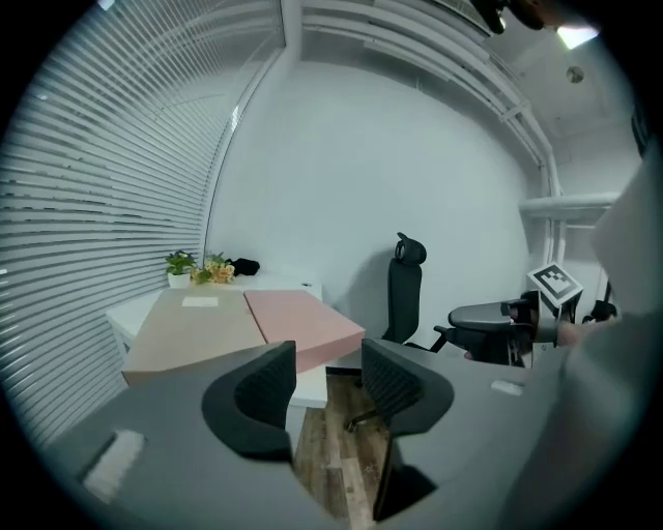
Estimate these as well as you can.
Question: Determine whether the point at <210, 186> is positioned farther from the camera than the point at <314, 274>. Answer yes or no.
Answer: no

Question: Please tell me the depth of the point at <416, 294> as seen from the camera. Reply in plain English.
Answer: 37.5 inches or so.

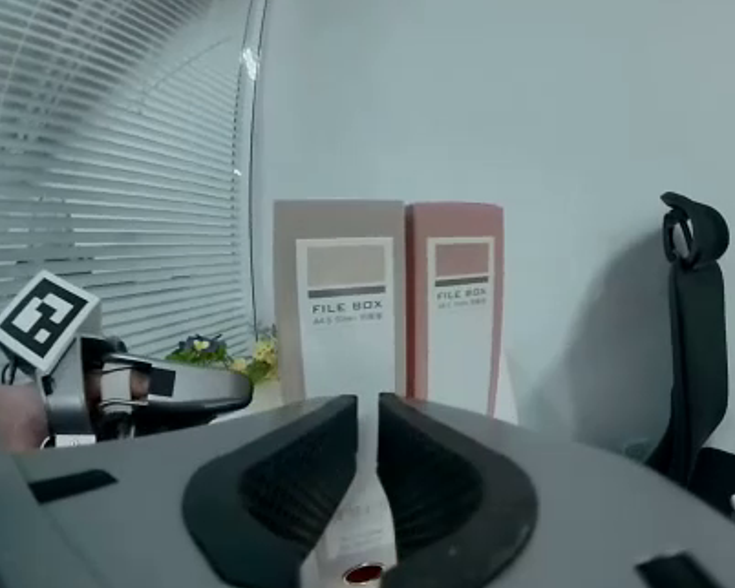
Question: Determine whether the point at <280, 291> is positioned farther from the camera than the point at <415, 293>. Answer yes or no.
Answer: no

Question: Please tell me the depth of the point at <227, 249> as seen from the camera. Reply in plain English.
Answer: 25.6 inches or so.

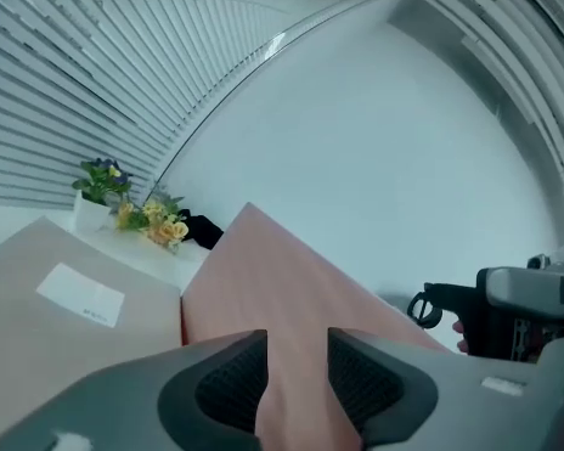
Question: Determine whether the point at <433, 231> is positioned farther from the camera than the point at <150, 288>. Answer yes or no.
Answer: yes

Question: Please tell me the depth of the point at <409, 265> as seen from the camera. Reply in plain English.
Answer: 29.8 inches or so.

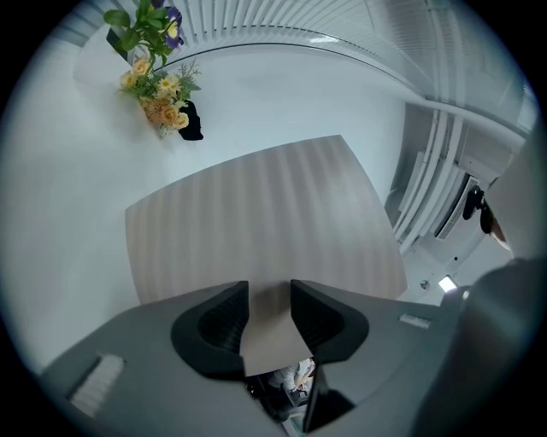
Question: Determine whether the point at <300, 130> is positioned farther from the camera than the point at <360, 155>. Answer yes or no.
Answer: no

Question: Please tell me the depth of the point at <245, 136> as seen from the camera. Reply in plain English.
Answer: 22.7 inches or so.

